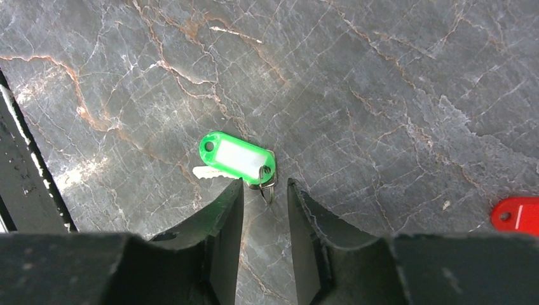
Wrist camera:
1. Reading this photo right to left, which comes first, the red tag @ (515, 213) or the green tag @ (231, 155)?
The red tag.
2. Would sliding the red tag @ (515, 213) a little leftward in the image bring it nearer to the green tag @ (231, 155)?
Yes.
